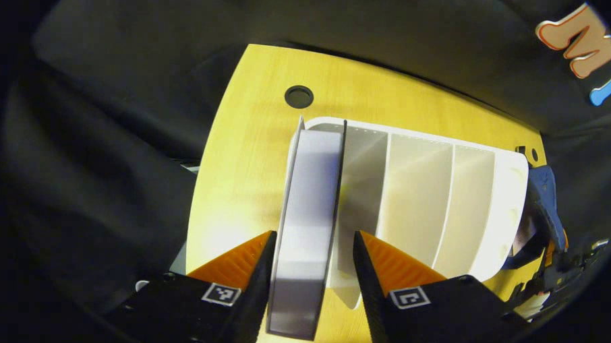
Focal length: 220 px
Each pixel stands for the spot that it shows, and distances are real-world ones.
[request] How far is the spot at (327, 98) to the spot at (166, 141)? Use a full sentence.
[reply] The straight-line distance between the spot at (327, 98) and the spot at (166, 141) is 0.435m.
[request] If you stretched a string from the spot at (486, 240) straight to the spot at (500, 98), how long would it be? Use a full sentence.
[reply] Going straight from the spot at (486, 240) to the spot at (500, 98) covers 0.456m.
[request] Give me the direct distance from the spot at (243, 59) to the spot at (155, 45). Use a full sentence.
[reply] Measured point to point, the spot at (243, 59) and the spot at (155, 45) are 0.211m apart.
